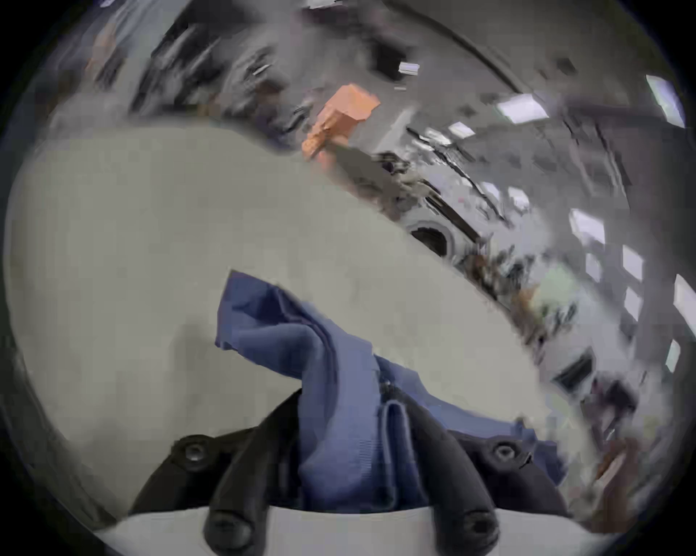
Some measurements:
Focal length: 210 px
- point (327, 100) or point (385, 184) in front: Point (385, 184)
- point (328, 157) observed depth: 4.6 feet
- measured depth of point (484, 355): 1.5 feet
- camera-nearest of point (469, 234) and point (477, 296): Point (477, 296)
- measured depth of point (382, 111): 15.0 feet
